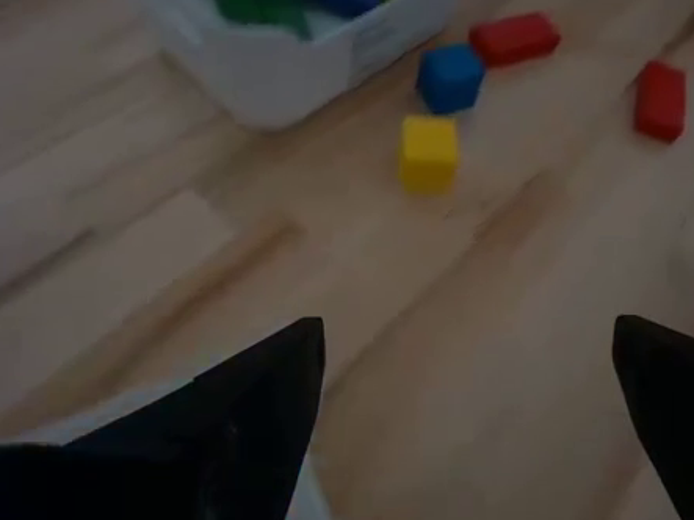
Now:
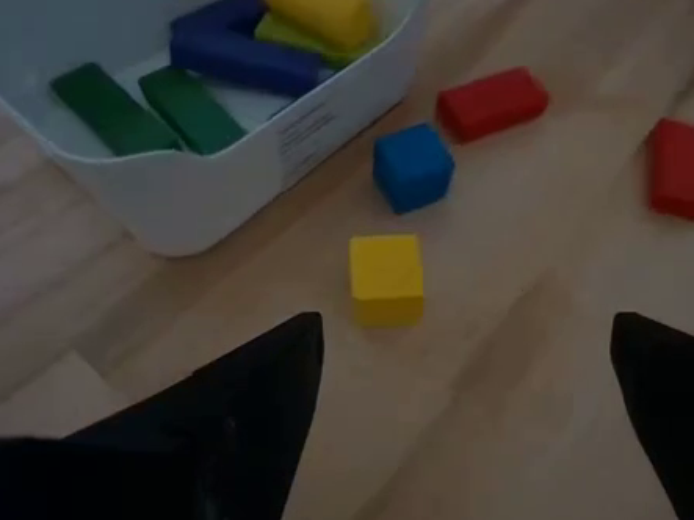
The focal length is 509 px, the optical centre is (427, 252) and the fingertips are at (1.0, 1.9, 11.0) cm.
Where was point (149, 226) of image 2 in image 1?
[253, 98]
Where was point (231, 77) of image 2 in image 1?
out of view
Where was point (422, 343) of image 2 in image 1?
[449, 207]
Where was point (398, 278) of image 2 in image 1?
[440, 149]
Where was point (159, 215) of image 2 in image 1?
[264, 88]
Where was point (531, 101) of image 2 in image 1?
[546, 38]
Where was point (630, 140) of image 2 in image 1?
[622, 79]
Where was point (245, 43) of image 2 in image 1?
out of view
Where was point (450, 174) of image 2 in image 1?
[478, 87]
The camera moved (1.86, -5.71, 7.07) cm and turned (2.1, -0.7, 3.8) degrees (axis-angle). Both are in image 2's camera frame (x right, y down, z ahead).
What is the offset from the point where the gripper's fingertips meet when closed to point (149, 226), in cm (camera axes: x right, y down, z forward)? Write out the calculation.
Same point in image 1: (253, 98)
Lens distortion: small
With the camera's turn undone = (253, 98) rotated by (-2.1, 0.7, -3.8) degrees = (253, 130)
Disparity in x = 253 - 149 = 104 px
Pixels from centre = 253 - 427 = -174 px
Depth = (focal length · move right - pixels from centre · move ahead) / disparity = (509 · 1.86 - (-174) · 7.07) / 104 = (946.74 - (-1230.18)) / 104 = 2176.92 / 104 = 20.9 cm
Right of the camera = (x - centre x) · depth / focal length = (149 - 427) · 20.9 / 509 = -11.4 cm
Down from the camera = (y - centre y) · depth / focal length = (226 - 252) · 20.9 / 509 = -1.1 cm
From the fingertips = (right, down, depth) - fingertips = (-11.4, -1.1, 20.9) - (1.0, 1.9, 11.0) = (-12.4, -3.0, 9.9) cm
Would the fingertips close on that exact spot? no
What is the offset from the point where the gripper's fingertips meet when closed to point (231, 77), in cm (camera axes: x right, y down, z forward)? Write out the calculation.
Same point in image 1: out of view, so can't triangulate
Estimated depth ≈ 27.5 cm
Right of the camera = (x - centre x) · depth / focal length = (231 - 427) · 27.5 / 509 = -10.6 cm
Down from the camera = (y - centre y) · depth / focal length = (77 - 252) · 27.5 / 509 = -9.5 cm
From the fingertips = (right, down, depth) - fingertips = (-10.6, -9.5, 27.5) - (1.0, 1.9, 11.0) = (-11.6, -11.4, 16.5) cm
Would the fingertips close on that exact spot? no
